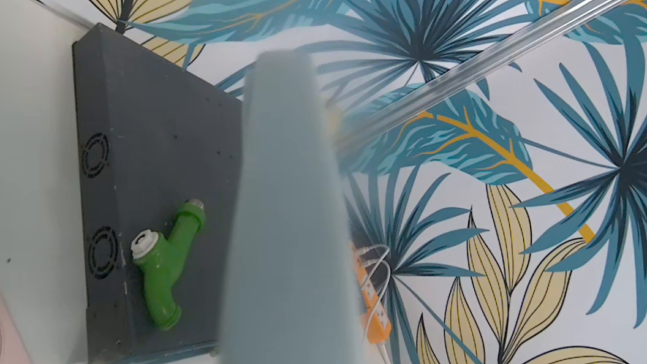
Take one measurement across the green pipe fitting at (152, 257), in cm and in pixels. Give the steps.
Physical size ≈ 4.1 cm
Opposite edges: (131, 252), (184, 265)
Apparent size = √((184 - 131)² + (265 - 252)²) = 55 px
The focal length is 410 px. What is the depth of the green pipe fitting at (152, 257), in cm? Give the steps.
Depth = focal length · physical size / apparent size = 410 · 4.1 / 55 = 30.6 cm
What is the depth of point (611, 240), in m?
0.625
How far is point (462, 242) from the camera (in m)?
0.738
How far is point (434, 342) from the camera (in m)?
0.727
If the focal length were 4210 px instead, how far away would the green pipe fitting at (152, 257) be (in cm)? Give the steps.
Depth = focal length · physical size / apparent size = 4210 · 4.1 / 55 = 313.8 cm
